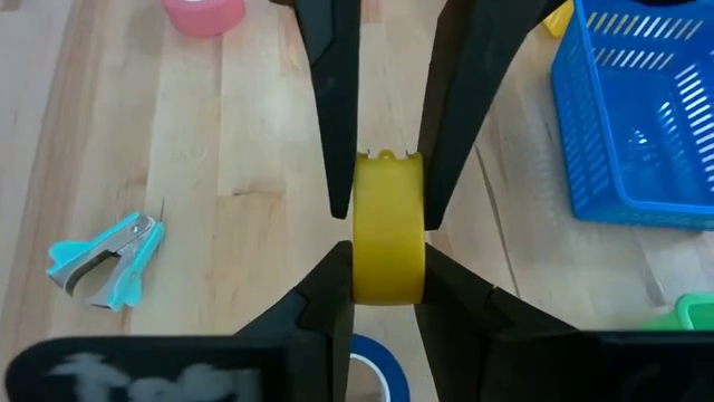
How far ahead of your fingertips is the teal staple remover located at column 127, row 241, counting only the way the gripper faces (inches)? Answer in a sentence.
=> Projected onto the approach axis, the distance from the fingertips to the teal staple remover located at column 127, row 241 comes to 3.4 in.
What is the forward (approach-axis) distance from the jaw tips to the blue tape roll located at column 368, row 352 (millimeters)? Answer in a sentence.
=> The fingertips would draw level with the blue tape roll located at column 368, row 352 after a forward move of 44 mm.
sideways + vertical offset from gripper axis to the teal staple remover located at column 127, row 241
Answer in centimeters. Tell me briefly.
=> Shift 14.0 cm left and 3.9 cm down.
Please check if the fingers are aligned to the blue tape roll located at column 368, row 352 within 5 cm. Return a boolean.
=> false
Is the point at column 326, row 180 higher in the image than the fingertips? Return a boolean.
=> True.
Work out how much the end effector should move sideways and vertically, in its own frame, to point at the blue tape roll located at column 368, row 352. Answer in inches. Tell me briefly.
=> Move the gripper 0.2 in left and 3.0 in down.
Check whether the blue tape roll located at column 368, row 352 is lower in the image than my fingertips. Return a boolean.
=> True.
